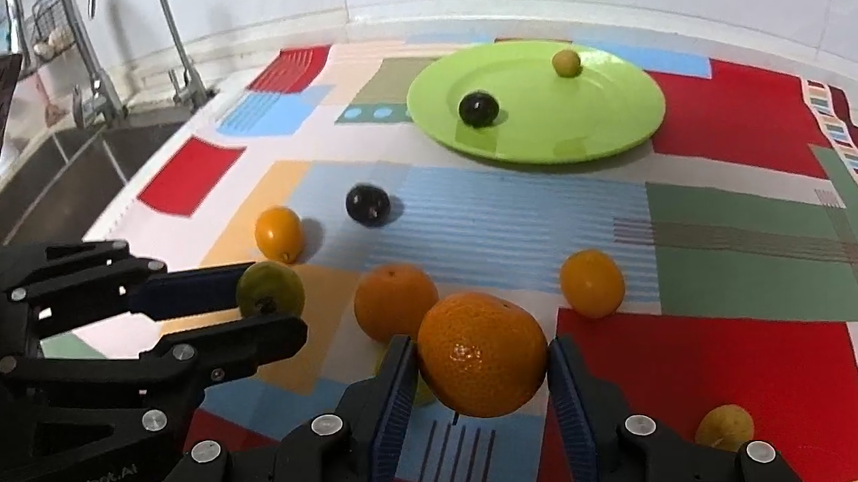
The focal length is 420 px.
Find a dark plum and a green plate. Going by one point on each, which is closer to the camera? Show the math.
Dark plum: pixel (367, 206), depth ≈ 24.7 cm
Green plate: pixel (612, 136), depth ≈ 29.4 cm
Comparison: 24.7 < 29.4
Closer to the camera: dark plum
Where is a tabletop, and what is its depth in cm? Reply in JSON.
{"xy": [782, 364], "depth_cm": 17.3}
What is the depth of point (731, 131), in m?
0.319
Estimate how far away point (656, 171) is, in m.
0.284
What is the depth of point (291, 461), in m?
0.062
